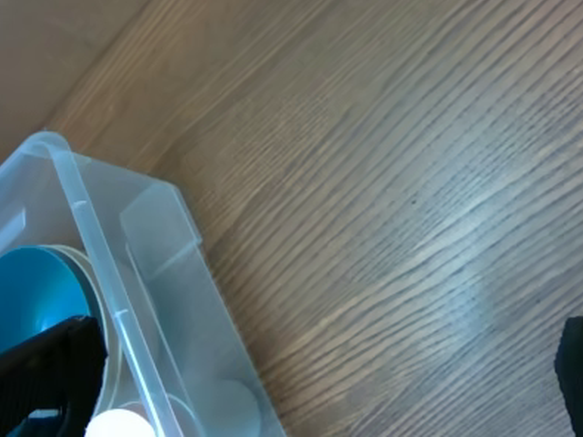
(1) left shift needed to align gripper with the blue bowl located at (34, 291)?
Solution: Yes
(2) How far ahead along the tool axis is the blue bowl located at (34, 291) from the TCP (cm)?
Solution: 27.4 cm
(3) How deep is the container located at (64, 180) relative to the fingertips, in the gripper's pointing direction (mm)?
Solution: 224 mm
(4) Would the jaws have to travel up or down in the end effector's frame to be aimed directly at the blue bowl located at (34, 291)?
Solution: Down
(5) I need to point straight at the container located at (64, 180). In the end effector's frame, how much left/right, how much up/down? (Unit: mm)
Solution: Left 181 mm, down 73 mm
